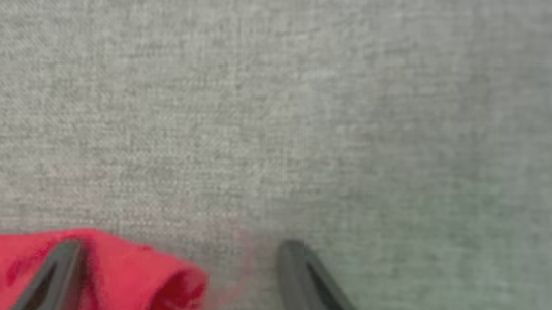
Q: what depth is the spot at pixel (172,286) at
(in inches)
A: Approximately 3.6 inches.
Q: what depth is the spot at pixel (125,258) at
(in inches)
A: Approximately 3.6 inches.
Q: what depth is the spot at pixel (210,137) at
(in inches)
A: Approximately 4.0 inches.
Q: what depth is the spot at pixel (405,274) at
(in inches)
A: Approximately 3.8 inches.
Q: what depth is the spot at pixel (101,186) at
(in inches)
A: Approximately 3.9 inches.
